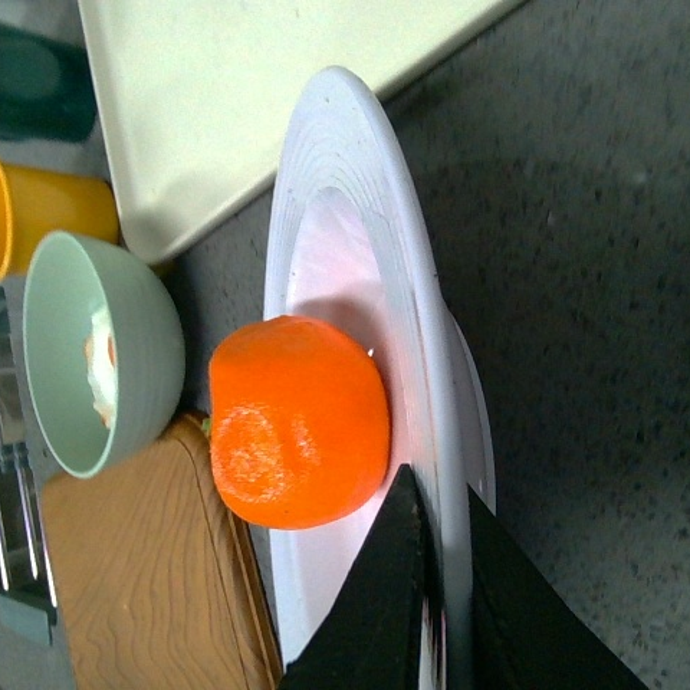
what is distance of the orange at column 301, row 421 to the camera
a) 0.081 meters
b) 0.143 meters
b

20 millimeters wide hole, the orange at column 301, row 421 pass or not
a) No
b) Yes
a

